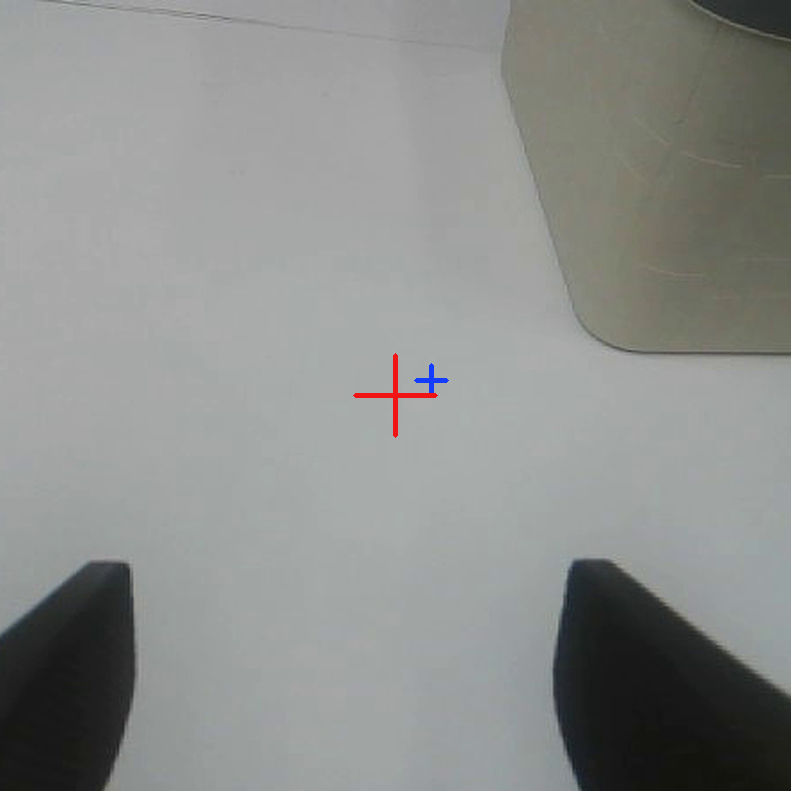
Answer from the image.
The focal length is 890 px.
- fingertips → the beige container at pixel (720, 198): 12.9 inches
